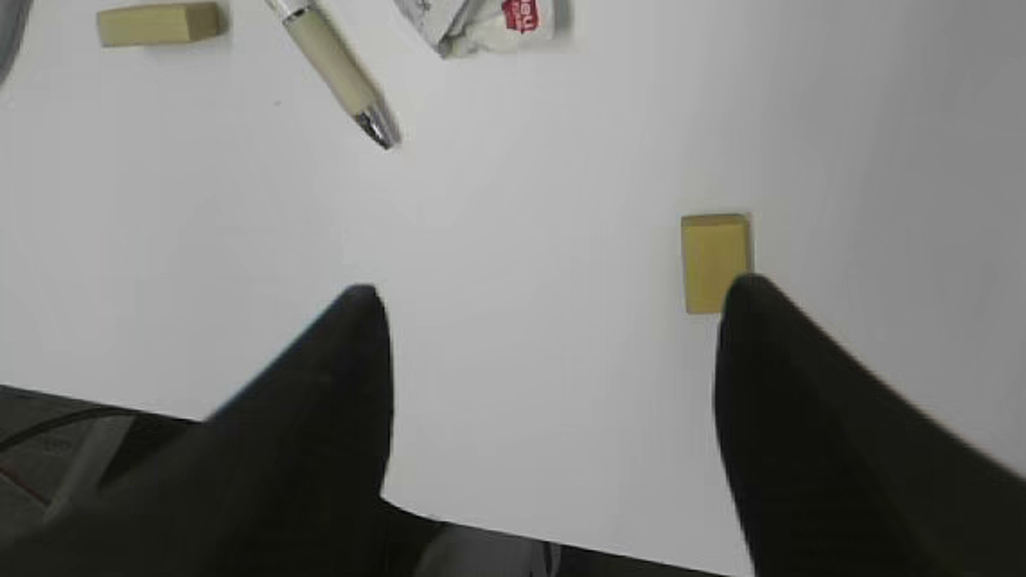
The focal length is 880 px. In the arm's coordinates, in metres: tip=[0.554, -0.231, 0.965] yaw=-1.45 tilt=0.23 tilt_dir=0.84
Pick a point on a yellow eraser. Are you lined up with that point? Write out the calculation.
Yellow eraser: pixel (714, 241)
Going straight down, the gripper lands at: (627, 101)
Offset right in the picture ≈ 0.031 m
Offset up in the picture ≈ -0.045 m
Picture right, in the arm's axes = (cos(yaw), sin(yaw)) = (cos(-1.45), sin(-1.45)) = (0.121, -0.993)
Picture up, in the arm's axes = (-sin(yaw), cos(yaw)) = (0.993, 0.121)
Move = offset right · picture right + offset up · picture up = 0.031 · (0.121, -0.993) + (-0.045) · (0.993, 0.121) = (-0.041, -0.036) m
Goal = tip + move = (0.554, -0.231) + (-0.041, -0.036) = (0.513, -0.267) m
Distance to move = √((-0.041)² + (-0.036)²) = 0.055 m
Lined up (within 0.02 m)? 0.055 ≥ 0.02, so no
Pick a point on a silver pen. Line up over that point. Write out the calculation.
Silver pen: pixel (11, 9)
Going straight down, the gripper lands at: (627, 101)
Offset right in the picture ≈ -0.215 m
Offset up in the picture ≈ 0.027 m
Picture right, in the arm's axes = (cos(yaw), sin(yaw)) = (cos(-1.45), sin(-1.45)) = (0.121, -0.993)
Picture up, in the arm's axes = (-sin(yaw), cos(yaw)) = (0.993, 0.121)
Move = offset right · picture right + offset up · picture up = -0.215 · (0.121, -0.993) + 0.027 · (0.993, 0.121) = (0.001, 0.217) m
Goal = tip + move = (0.554, -0.231) + (0.001, 0.217) = (0.555, -0.014) m
Distance to move = √(0.001² + 0.217²) = 0.217 m
Lined up to begin with (within 0.02 m)? 0.217 ≥ 0.02, so no
